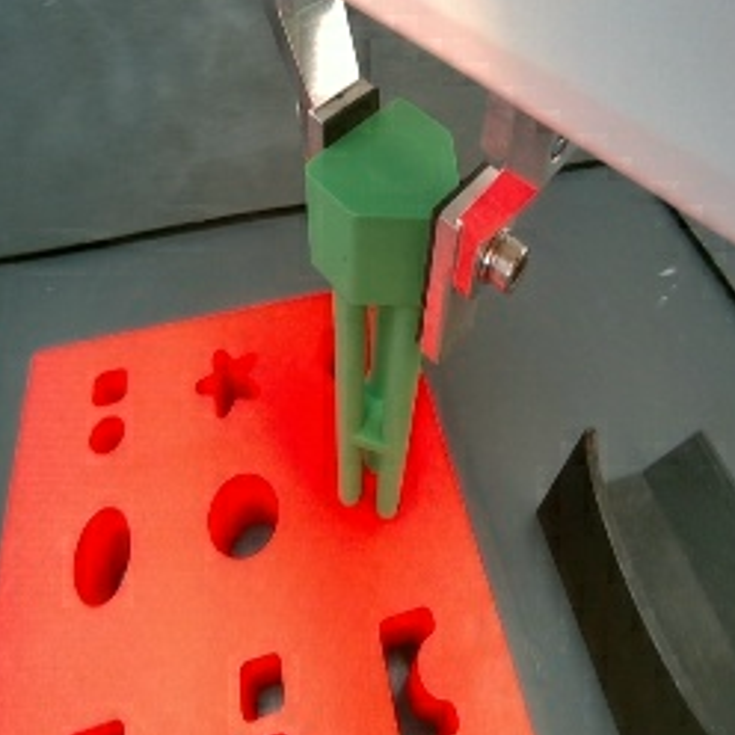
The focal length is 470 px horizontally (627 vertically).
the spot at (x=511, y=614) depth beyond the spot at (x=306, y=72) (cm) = 15
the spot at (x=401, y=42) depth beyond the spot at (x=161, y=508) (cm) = 17
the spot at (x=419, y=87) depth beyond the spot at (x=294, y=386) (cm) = 14
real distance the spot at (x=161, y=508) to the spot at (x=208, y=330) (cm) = 9
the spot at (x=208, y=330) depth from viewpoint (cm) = 29
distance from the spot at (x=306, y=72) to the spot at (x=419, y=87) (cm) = 33
